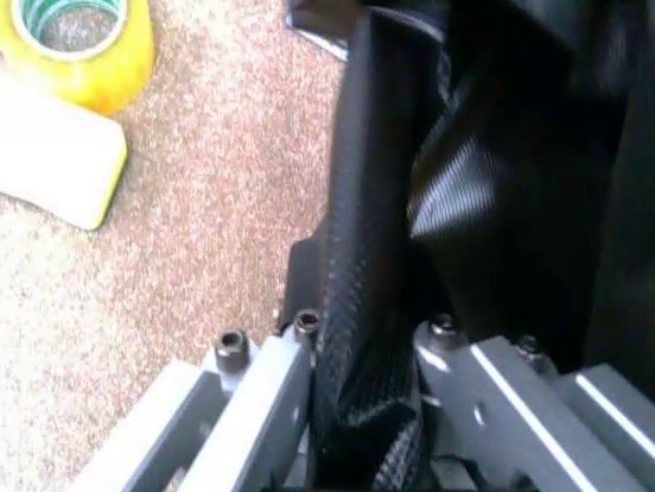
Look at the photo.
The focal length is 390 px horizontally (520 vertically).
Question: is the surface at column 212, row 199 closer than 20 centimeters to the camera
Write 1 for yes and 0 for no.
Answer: 0

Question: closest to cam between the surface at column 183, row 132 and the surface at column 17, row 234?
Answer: the surface at column 17, row 234

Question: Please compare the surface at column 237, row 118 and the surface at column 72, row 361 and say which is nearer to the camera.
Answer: the surface at column 72, row 361

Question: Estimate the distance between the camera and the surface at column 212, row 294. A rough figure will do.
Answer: 34 centimeters

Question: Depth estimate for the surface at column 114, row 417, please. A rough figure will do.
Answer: 29 centimeters

